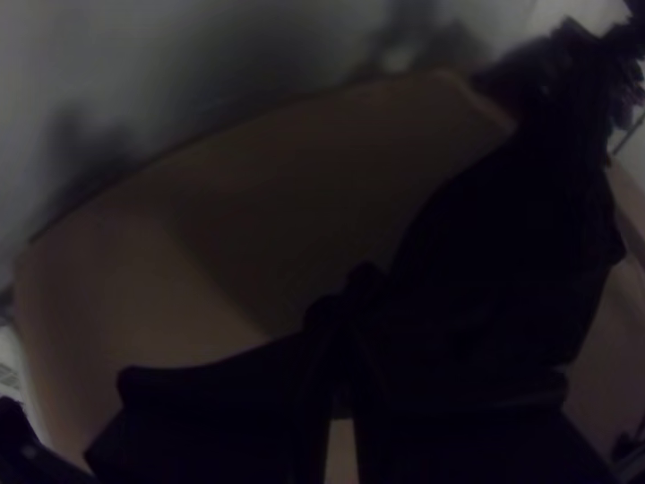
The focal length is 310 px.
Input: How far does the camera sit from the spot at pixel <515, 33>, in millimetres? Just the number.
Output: 743
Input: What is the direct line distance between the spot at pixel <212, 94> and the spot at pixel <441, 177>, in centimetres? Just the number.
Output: 41.5
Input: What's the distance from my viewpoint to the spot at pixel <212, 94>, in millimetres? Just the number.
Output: 491
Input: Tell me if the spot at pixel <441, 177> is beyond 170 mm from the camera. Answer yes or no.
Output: yes
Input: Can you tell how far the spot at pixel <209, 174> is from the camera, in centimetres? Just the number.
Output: 38.7
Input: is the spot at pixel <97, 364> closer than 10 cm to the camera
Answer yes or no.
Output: no
